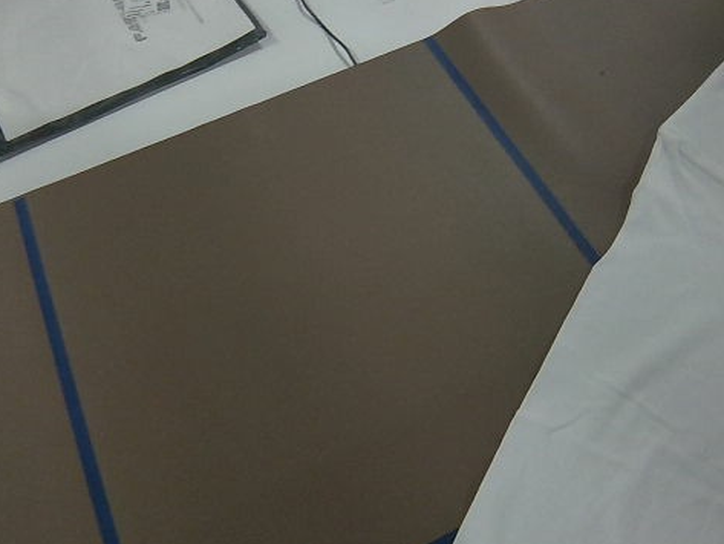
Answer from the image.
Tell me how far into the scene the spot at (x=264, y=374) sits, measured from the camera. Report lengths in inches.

Roughly 20.7 inches.

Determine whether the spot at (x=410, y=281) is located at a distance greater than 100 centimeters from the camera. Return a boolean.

False

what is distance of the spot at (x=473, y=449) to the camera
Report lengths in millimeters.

Roughly 499 millimeters.

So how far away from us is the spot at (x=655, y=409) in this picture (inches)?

Roughly 20.0 inches.

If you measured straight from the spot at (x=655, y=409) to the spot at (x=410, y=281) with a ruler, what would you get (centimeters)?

Roughly 19.5 centimeters.

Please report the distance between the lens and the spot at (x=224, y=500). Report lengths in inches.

Roughly 19.1 inches.

